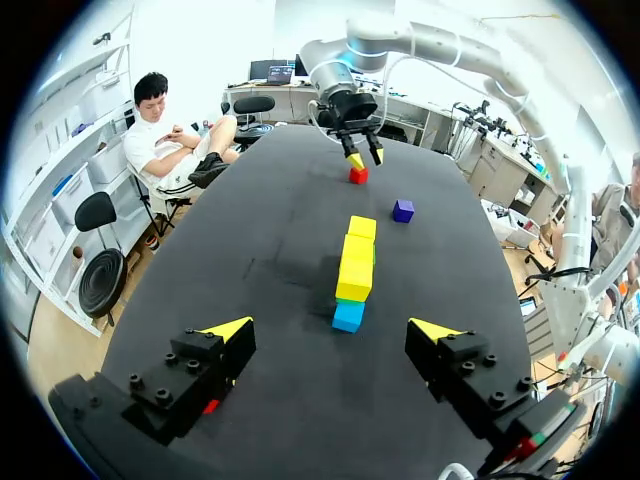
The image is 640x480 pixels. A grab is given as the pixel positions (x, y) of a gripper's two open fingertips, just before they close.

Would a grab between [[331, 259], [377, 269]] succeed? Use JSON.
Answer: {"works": true}

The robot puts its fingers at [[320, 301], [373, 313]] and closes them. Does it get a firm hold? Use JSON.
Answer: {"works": false, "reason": "off_balance"}

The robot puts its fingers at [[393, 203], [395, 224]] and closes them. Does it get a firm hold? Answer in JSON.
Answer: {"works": true}

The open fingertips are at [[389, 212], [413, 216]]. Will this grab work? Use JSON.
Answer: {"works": true}

